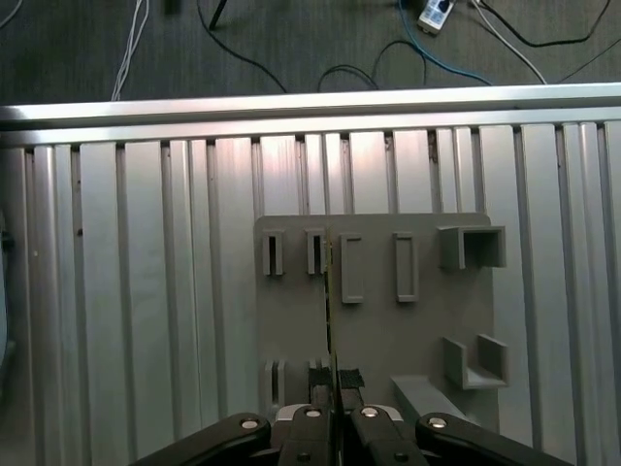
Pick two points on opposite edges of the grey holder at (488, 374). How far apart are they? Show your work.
Physical size ≈ 4.9 cm
Edge pixels: (443, 364), (506, 360)
Size in pixels = √((506 − 443)² + (364 − 360)²) = 63 px
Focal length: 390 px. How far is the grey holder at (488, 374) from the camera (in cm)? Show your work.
Distance = focal length × physical size ÷ size in pixels = 390 × 4.9 ÷ 63 = 30.3 cm
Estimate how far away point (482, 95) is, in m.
0.35
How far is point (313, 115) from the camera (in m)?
0.35
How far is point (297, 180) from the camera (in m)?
0.34
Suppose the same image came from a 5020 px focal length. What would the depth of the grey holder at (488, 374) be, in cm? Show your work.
Distance = focal length × physical size ÷ size in pixels = 5020 × 4.9 ÷ 63 = 390.4 cm
